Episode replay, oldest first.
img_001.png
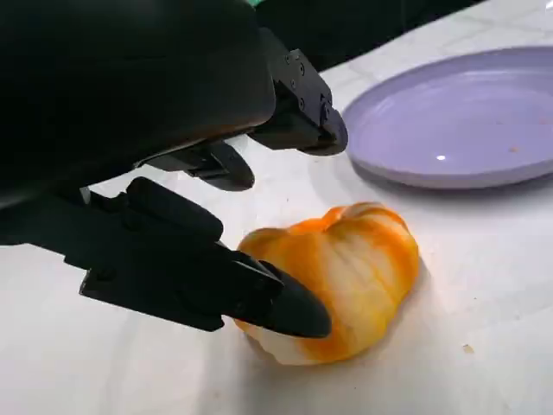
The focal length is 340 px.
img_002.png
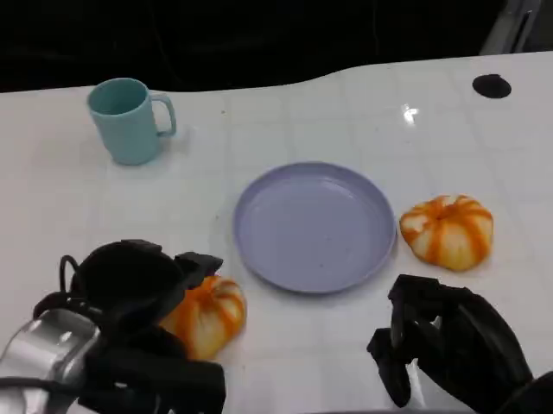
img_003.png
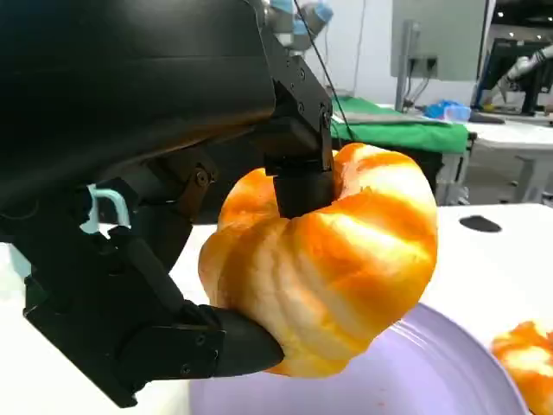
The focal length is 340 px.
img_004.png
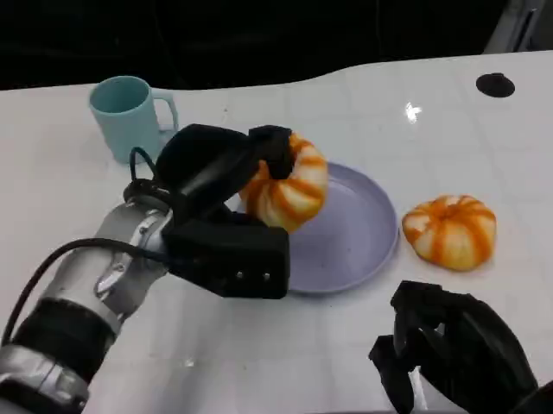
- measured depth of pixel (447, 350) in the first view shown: 15.2 centimetres.
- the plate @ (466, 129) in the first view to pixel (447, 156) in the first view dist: 3.9 centimetres.
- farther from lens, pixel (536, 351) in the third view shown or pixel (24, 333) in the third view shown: Pixel (24, 333) in the third view shown.
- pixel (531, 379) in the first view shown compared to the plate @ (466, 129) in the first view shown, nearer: Pixel (531, 379) in the first view shown.
